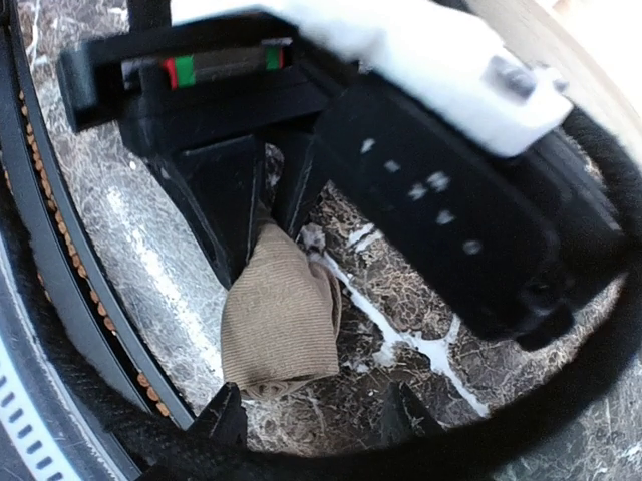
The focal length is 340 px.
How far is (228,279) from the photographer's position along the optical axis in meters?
0.124

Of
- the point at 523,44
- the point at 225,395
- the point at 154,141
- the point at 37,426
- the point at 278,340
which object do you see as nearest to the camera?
the point at 154,141

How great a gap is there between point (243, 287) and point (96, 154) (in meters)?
0.129

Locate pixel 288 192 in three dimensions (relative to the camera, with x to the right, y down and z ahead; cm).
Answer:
(-0.8, -1.7, 12.0)

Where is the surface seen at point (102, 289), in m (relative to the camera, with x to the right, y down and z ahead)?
(-0.107, 0.025, 0.153)

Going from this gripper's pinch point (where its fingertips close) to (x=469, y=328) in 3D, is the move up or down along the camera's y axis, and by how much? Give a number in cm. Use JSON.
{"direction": "up", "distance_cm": 3.9}

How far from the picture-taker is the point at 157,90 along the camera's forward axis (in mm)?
60

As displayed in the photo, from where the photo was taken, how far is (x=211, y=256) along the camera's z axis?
0.419 feet

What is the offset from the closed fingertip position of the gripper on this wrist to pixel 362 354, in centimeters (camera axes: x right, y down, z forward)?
(2.3, 0.1, 6.0)

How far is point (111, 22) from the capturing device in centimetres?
18.7

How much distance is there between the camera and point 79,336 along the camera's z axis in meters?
0.148

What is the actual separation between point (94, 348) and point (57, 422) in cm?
5.3

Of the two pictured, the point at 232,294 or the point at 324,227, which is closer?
the point at 232,294

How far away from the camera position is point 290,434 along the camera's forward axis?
0.145 metres

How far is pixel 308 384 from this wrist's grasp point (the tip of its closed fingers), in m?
0.058

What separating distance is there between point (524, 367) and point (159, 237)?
204mm

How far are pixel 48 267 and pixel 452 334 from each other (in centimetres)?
22.0

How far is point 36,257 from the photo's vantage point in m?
0.154

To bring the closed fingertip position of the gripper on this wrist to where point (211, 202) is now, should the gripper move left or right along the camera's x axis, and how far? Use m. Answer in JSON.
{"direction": "left", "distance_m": 0.028}

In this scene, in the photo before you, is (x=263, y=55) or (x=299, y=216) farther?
(x=299, y=216)

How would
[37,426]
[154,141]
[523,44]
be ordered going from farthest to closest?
[523,44] > [37,426] > [154,141]

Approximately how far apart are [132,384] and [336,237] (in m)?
0.126

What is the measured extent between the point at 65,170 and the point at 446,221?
0.207 m

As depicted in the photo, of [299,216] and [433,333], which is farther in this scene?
[433,333]

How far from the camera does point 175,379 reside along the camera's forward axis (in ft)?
0.483

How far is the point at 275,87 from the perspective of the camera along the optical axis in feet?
0.256

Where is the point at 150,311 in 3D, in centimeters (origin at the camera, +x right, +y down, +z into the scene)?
(-7.8, 3.4, 15.3)
